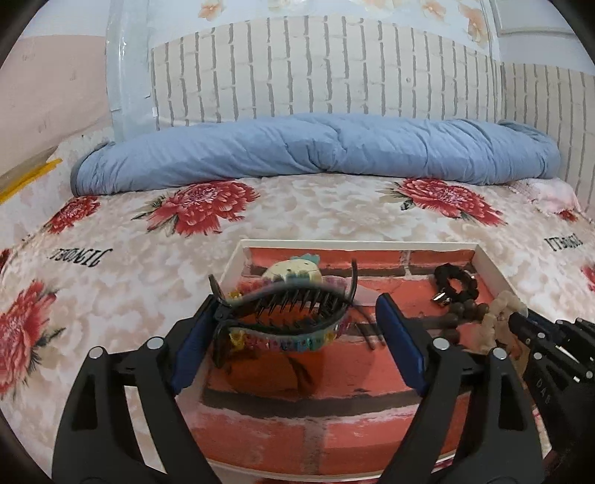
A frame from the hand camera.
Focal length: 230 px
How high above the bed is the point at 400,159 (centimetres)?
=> Its height is 5.5 cm.
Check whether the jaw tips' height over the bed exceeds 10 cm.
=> No.
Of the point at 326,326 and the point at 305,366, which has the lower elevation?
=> It's the point at 305,366.
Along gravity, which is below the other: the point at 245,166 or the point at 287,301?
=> It's the point at 245,166.
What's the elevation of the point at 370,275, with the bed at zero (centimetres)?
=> Its height is 0.0 cm.
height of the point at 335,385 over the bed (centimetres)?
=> It's 0.0 cm up.
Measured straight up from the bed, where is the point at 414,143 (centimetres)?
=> It's 9.9 cm up.
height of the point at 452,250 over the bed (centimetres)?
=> Its height is 1.8 cm.
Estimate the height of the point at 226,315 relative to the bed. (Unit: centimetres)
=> It's 10.2 cm up.
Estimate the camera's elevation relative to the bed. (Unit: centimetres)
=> It's 18.1 cm up.
